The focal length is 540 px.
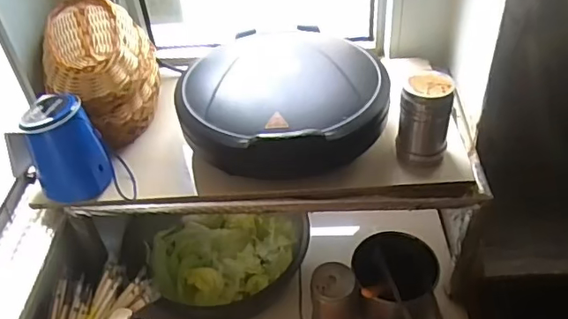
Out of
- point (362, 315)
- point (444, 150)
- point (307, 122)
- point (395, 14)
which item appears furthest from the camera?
point (395, 14)

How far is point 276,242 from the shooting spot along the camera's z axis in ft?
2.910

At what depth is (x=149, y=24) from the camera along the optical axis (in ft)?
3.193

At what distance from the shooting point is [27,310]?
0.622 m

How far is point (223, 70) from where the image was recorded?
2.465 ft

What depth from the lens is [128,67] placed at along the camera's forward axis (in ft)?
2.395

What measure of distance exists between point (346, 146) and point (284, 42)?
0.667 feet

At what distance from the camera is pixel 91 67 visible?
2.291 feet

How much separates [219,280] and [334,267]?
0.182 m

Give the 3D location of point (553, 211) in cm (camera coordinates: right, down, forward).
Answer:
(44.7, 8.7, 88.0)

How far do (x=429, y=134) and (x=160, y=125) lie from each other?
0.403 metres

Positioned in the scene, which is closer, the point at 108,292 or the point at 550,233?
the point at 108,292

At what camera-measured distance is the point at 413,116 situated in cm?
66.7

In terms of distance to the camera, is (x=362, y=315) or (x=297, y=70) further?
(x=362, y=315)

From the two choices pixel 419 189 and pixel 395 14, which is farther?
pixel 395 14

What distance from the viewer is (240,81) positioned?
0.716 meters

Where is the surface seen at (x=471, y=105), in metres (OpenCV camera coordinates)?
(0.290, -0.084, 0.823)

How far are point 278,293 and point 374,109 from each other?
1.105 ft

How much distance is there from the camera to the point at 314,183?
0.704m

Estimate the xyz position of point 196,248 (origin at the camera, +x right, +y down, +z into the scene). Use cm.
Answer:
(-14.2, 14.3, 86.7)

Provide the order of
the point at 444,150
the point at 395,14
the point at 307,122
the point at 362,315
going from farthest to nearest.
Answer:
the point at 395,14
the point at 362,315
the point at 444,150
the point at 307,122

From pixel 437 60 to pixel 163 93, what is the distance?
0.469 m

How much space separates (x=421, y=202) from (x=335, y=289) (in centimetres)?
16.9
